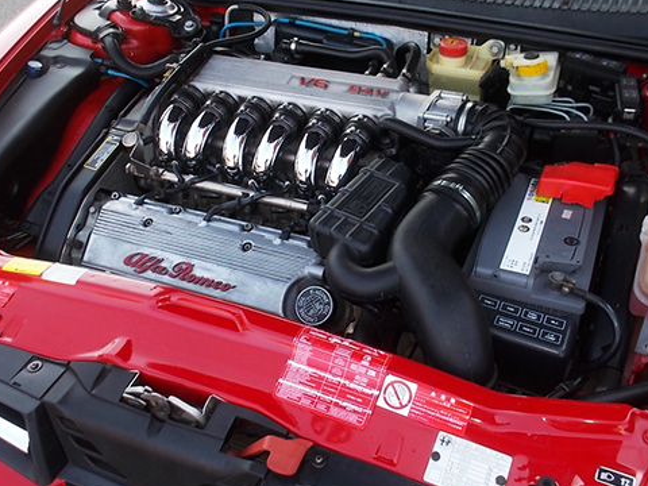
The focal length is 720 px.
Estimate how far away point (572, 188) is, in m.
1.149
